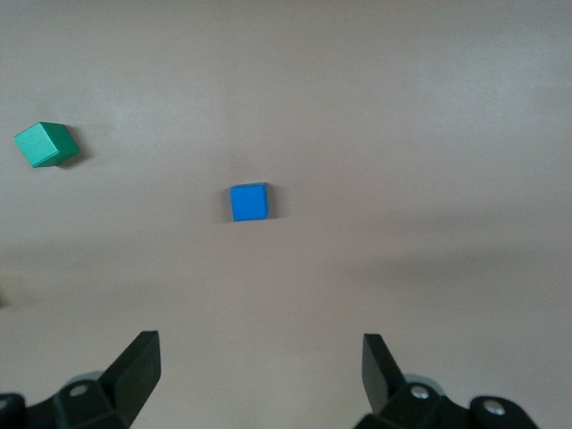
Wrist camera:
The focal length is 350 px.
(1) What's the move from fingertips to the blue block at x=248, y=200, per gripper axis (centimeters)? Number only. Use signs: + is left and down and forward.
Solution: 4, -4, 34
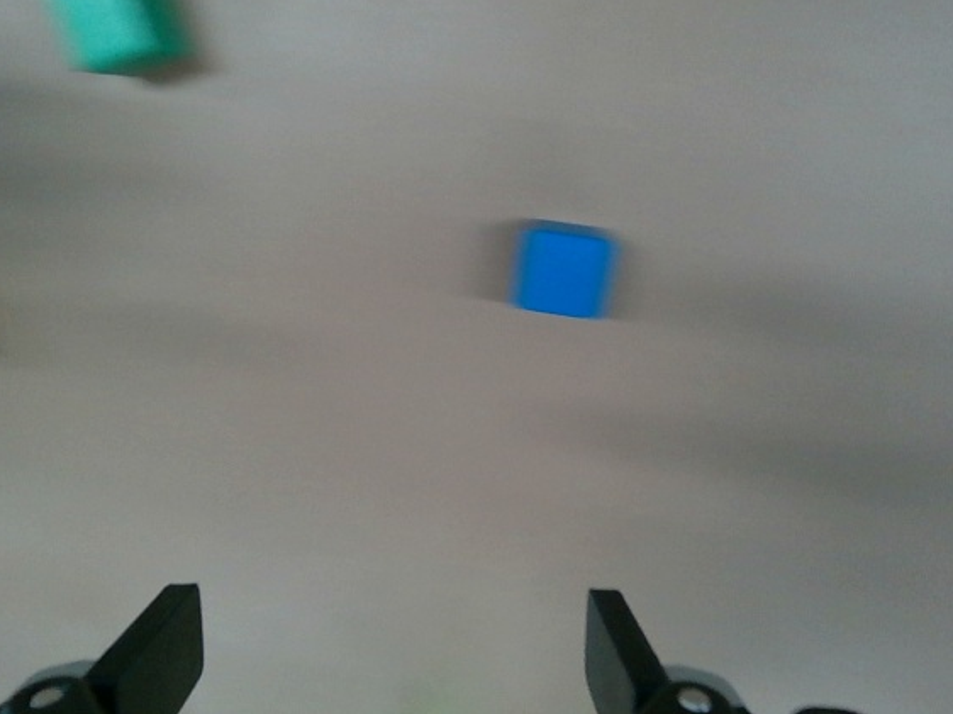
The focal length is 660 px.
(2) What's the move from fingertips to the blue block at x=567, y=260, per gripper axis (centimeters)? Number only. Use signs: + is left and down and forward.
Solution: -8, -10, 23
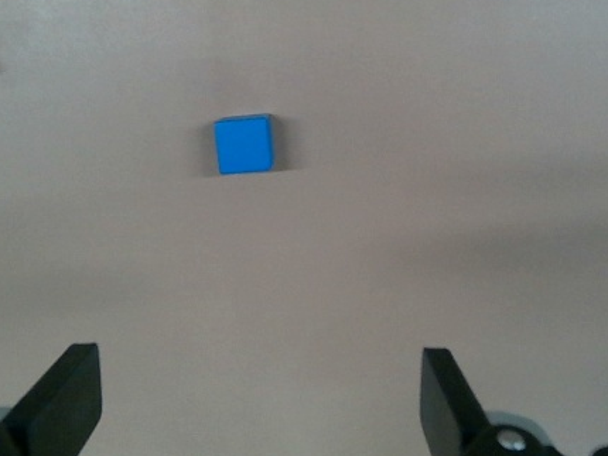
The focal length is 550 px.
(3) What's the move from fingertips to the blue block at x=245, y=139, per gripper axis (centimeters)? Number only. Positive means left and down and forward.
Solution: 4, -4, 34
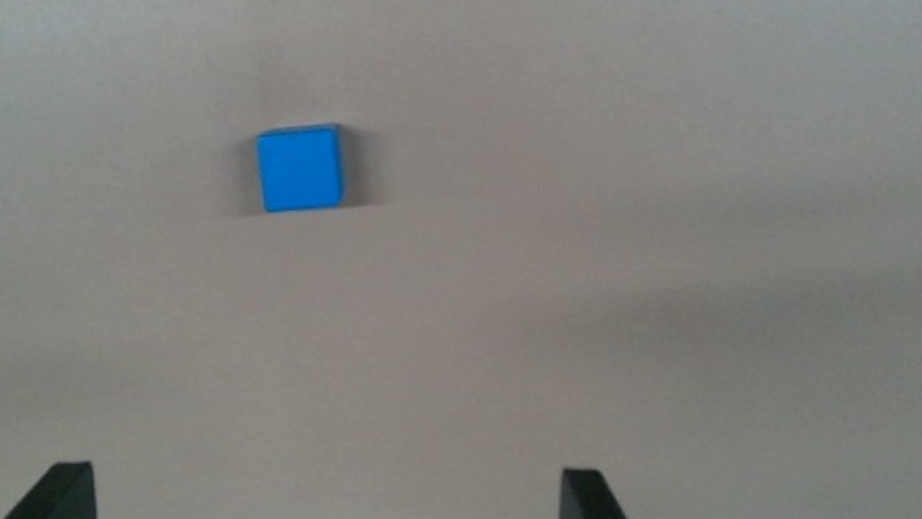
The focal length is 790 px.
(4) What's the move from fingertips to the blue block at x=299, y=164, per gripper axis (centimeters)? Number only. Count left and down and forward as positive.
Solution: 4, -4, 34
